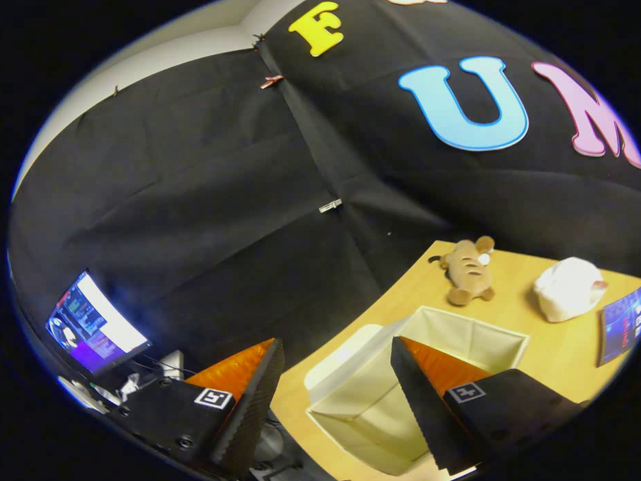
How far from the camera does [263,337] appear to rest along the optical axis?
830 mm

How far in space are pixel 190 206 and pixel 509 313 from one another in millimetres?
992

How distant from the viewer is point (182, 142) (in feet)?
2.15

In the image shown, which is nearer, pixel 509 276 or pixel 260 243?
pixel 509 276

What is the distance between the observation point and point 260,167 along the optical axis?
808 millimetres

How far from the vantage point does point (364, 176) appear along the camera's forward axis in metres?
0.86

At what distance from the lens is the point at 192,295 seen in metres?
0.70

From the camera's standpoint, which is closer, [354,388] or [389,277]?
[354,388]

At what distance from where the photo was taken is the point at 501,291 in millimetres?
405

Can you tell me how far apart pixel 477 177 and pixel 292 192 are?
66.2 cm

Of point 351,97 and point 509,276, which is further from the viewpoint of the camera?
point 351,97

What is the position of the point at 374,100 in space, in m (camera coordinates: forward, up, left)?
(0.589, 0.532, -0.165)

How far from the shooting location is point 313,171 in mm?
906

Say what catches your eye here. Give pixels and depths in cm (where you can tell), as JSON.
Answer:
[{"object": "cream fabric storage box", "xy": [382, 406], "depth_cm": 29.2}, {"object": "desk", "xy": [551, 352]}]

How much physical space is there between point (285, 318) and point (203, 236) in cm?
49.0

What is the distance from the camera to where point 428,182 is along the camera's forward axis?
26.32 inches

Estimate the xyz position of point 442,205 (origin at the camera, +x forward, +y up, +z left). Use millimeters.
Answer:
(678, 142, -411)

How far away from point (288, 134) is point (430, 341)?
0.96 meters
